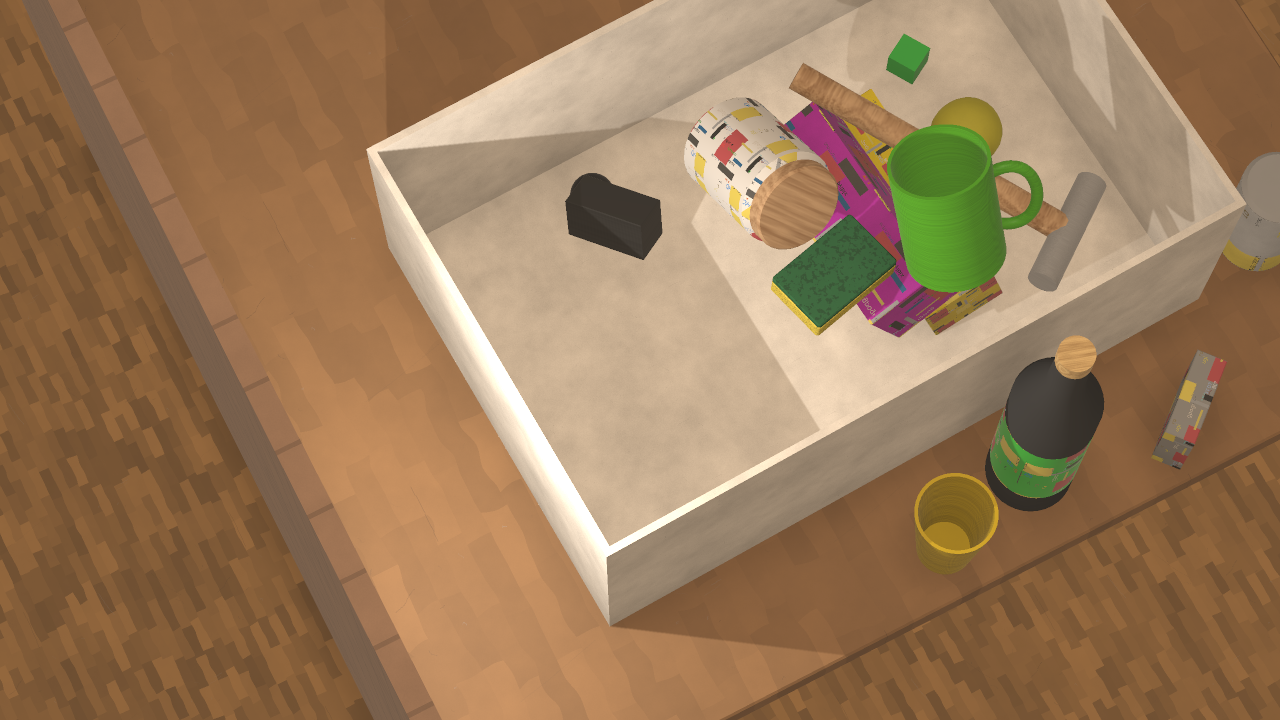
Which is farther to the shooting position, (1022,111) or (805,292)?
(1022,111)

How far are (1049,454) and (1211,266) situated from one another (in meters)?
0.261

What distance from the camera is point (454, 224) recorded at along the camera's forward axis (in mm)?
2603

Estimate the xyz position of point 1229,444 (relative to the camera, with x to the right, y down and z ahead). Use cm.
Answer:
(51.3, 7.4, 253.6)

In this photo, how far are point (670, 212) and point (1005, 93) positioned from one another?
0.326 m

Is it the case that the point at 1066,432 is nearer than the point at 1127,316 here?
Yes

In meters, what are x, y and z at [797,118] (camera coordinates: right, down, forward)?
(0.135, -0.207, 2.493)

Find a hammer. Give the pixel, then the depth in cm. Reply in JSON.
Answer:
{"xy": [1010, 196], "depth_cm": 247.5}

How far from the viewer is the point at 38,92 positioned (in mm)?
3659

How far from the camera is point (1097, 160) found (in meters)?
2.622

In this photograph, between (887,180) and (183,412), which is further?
(183,412)

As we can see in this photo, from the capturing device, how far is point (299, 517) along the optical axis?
2.316 metres

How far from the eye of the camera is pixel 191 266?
2.157 m

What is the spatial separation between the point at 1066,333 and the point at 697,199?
37.3 centimetres

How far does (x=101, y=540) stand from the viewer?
3.465 metres

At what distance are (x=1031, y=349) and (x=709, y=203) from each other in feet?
1.151

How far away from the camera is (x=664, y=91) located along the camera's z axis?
2.603 meters

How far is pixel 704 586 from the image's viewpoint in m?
2.495

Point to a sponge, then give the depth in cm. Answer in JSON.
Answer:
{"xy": [833, 274], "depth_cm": 240.6}
